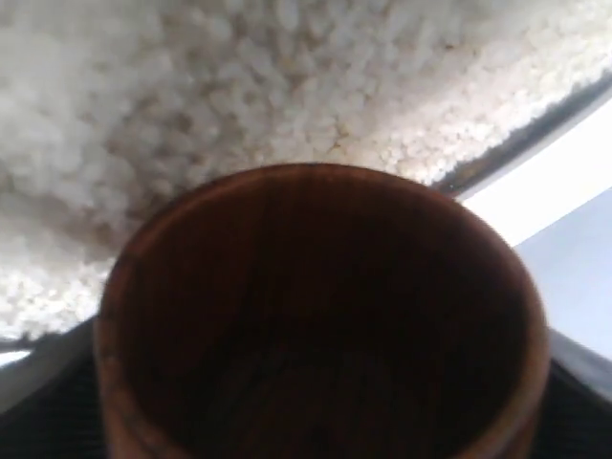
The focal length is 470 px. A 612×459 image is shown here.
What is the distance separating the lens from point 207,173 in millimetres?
103

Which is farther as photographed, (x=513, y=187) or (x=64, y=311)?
(x=513, y=187)

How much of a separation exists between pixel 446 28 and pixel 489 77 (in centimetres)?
2.2

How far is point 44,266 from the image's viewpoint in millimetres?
105

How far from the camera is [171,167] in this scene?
0.316 ft

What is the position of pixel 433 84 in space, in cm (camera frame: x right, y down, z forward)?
(3.0, -2.9, 10.9)

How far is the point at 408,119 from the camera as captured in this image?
0.383 feet

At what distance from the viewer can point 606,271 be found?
19.59 inches

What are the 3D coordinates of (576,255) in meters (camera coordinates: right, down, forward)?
(0.294, 0.049, 0.517)

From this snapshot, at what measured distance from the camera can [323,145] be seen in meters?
0.114

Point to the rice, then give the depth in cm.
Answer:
(238, 106), 9.1 cm

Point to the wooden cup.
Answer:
[321, 316]

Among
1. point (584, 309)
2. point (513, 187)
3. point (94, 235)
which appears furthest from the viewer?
point (584, 309)

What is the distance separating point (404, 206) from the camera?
9.4 centimetres

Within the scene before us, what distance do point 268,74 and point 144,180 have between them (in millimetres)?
33

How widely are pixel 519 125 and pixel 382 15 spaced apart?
0.063 meters

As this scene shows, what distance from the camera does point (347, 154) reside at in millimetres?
121

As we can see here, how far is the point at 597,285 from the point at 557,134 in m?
0.449

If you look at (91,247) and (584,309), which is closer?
(91,247)
